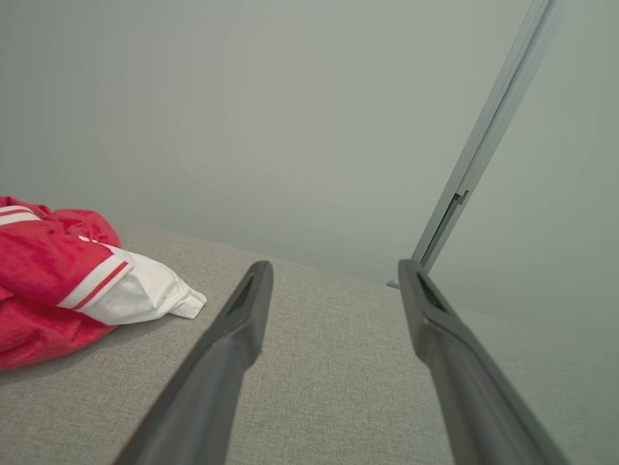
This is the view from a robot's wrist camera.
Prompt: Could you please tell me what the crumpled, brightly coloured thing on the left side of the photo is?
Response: It appears to be a crumpled red and white garment.

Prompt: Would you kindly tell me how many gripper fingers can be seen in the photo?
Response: There are two gripper fingers in view.

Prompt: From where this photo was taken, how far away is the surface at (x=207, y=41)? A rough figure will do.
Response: 24 in

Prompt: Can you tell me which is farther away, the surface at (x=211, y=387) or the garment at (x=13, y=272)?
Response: The garment at (x=13, y=272)

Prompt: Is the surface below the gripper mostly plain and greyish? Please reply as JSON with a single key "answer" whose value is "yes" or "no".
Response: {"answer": "yes"}

